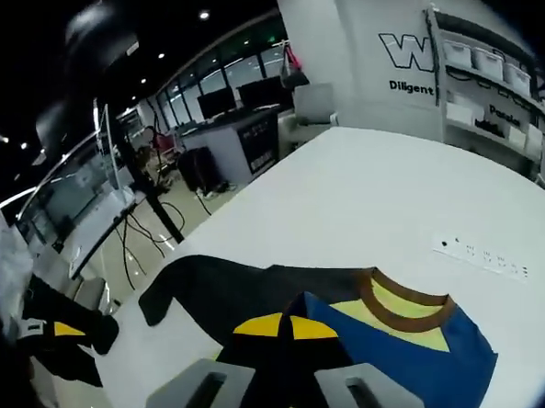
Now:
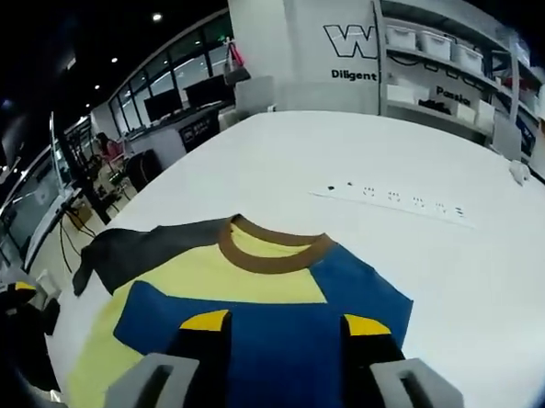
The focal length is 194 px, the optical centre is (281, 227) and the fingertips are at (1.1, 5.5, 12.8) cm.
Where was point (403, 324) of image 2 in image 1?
[490, 371]
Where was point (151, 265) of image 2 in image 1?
[271, 309]
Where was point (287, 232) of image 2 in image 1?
[418, 290]
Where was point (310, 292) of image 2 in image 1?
[441, 347]
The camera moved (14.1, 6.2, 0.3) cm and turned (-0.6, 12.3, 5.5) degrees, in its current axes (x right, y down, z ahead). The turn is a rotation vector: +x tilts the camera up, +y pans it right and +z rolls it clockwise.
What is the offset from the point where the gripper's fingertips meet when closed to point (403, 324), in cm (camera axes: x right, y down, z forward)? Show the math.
In image 1: (490, 371)
Lens distortion: too large to triangulate
Estimated depth ≈ 13.4 cm
Right of the camera ≈ 10.9 cm
Down from the camera ≈ 8.8 cm
From the fingertips = (right, down, depth) − fingertips = (10.9, 8.8, 13.4) − (1.1, 5.5, 12.8) = (9.8, 3.3, 0.6) cm
If I closed now, would that point be between the fingertips? no
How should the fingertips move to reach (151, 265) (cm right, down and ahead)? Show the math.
In image 1: (271, 309)
Lens distortion: too large to triangulate
Estimated depth ≈ 22.9 cm
Right of the camera ≈ -18.8 cm
Down from the camera ≈ 5.4 cm
From the fingertips = (right, down, depth) − fingertips = (-18.8, 5.4, 22.9) − (1.1, 5.5, 12.8) = (-19.9, -0.1, 10.1) cm
If I closed now, would that point be between the fingertips? no
